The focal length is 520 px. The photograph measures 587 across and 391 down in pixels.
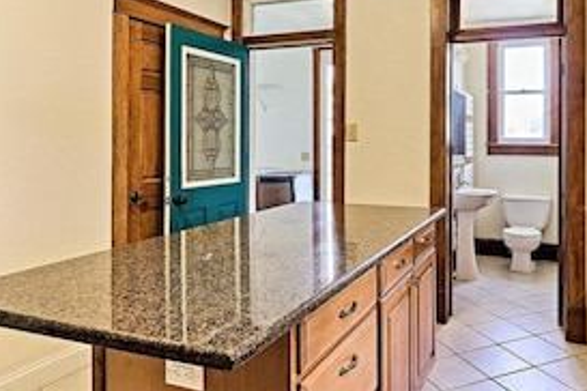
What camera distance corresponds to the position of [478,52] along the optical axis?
5.06 meters

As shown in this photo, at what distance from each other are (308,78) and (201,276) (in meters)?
4.89

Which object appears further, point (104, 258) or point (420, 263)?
point (420, 263)

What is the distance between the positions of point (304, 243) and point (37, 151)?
1677 mm

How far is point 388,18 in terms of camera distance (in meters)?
3.51

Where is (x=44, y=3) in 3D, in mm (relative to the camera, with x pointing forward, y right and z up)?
(2811, -1252, 1017)

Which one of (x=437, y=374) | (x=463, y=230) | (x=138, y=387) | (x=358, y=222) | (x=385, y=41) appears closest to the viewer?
(x=138, y=387)

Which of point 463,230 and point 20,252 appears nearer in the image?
point 20,252

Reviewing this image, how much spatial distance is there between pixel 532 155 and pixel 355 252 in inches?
154

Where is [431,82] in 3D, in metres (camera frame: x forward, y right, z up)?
(3.39, 0.96, 0.78)

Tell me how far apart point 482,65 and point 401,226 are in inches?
140

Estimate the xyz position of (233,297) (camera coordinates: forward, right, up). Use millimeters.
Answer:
(1300, -124, -227)

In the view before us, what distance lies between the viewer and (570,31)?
2.91 metres

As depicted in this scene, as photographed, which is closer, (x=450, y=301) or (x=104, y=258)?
(x=104, y=258)

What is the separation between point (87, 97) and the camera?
309 cm

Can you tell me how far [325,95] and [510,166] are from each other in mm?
2139

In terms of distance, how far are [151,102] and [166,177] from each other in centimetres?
51

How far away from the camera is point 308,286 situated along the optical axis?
1363mm

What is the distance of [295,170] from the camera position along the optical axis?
20.2 feet

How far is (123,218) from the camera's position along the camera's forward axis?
11.1ft

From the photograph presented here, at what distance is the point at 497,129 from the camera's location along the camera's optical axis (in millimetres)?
5055

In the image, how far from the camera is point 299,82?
613cm

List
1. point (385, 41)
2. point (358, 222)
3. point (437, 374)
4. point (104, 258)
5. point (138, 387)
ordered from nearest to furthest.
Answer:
1. point (138, 387)
2. point (104, 258)
3. point (358, 222)
4. point (437, 374)
5. point (385, 41)
